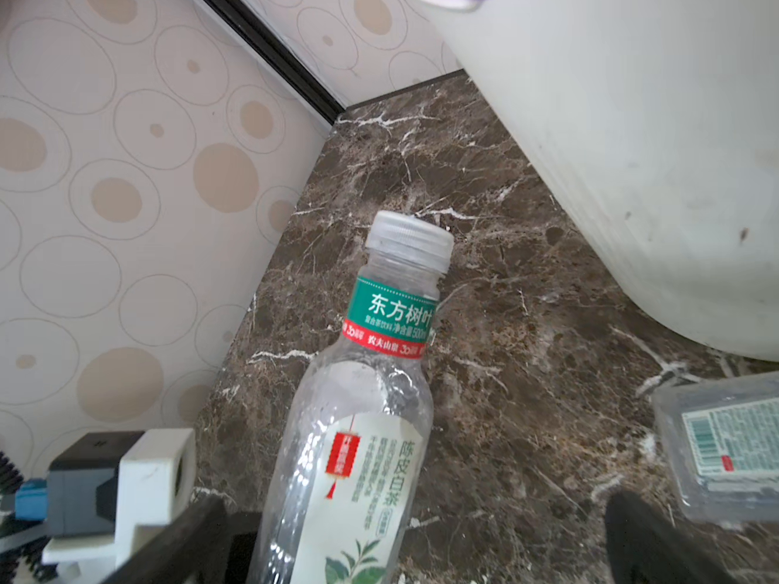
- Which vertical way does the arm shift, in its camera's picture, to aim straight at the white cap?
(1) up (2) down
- 1
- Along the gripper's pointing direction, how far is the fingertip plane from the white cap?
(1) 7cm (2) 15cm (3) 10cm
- 3
